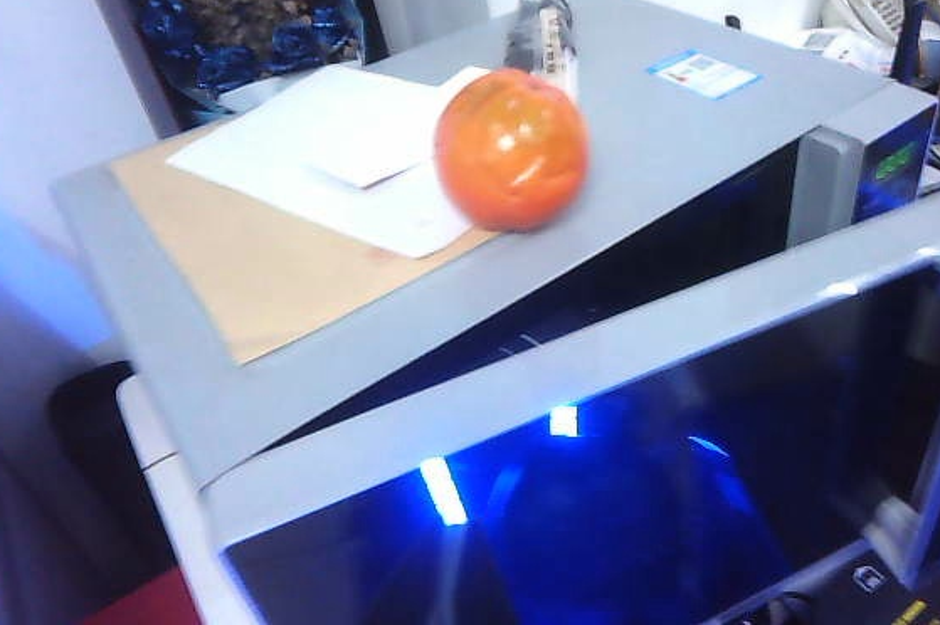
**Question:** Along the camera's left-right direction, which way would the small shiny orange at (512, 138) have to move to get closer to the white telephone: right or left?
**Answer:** right

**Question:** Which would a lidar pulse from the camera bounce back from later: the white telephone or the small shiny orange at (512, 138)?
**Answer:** the white telephone

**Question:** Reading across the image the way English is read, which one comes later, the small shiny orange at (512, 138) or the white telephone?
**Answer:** the white telephone

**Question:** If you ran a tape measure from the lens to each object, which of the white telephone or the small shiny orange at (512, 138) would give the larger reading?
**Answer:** the white telephone

